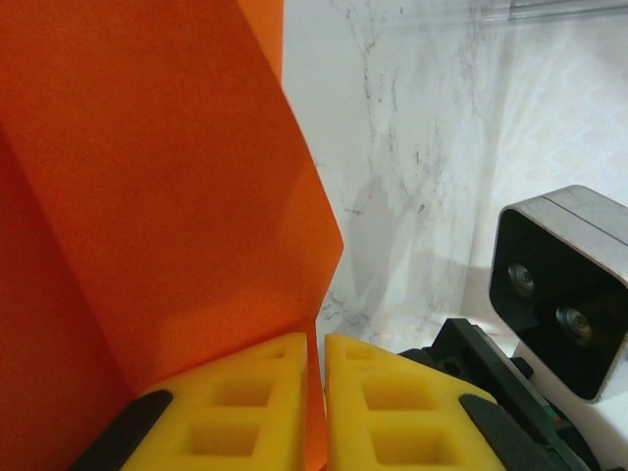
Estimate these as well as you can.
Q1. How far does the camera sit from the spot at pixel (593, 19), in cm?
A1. I'd estimate 61.4 centimeters.

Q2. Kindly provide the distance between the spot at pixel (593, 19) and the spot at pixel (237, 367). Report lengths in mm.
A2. The distance is about 805 millimeters.

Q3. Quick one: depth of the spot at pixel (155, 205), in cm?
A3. Its depth is about 6.3 centimeters.

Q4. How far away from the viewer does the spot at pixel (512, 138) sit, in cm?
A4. Roughly 65.9 centimeters.

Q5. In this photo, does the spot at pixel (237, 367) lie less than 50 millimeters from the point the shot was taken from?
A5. no

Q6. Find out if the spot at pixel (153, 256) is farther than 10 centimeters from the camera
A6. no

